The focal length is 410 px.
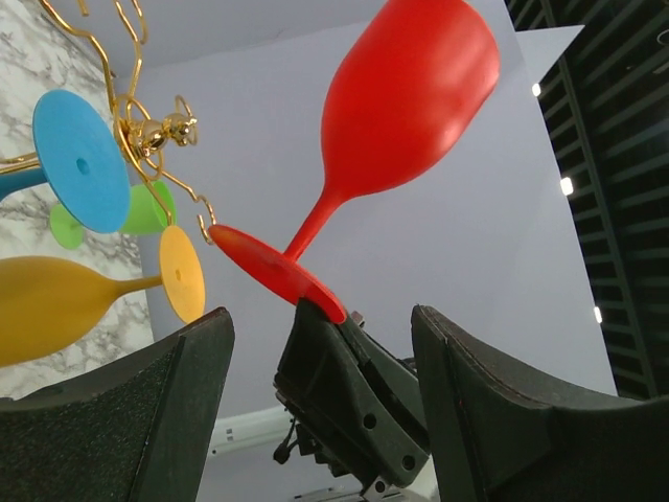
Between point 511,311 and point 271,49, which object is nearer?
point 511,311

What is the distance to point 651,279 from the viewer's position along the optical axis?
2.078 meters

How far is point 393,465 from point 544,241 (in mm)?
758

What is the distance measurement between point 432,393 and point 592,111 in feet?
8.858

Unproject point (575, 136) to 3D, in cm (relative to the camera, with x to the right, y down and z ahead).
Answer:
(142.5, -72.2, 243.9)

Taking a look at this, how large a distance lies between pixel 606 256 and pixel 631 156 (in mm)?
582

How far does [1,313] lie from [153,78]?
33.94 inches

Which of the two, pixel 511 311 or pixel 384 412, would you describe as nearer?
pixel 384 412

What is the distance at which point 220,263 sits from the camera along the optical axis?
36.23 inches

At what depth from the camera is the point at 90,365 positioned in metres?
0.642

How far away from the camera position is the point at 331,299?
18.7cm

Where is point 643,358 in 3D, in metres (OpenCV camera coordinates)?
(1.630, 0.542, 2.164)

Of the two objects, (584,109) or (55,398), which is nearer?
(55,398)

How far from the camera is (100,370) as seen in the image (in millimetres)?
85

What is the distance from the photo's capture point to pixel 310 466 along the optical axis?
2.743 ft

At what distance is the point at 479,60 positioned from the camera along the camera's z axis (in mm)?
198

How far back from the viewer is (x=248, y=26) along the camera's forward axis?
35.61 inches

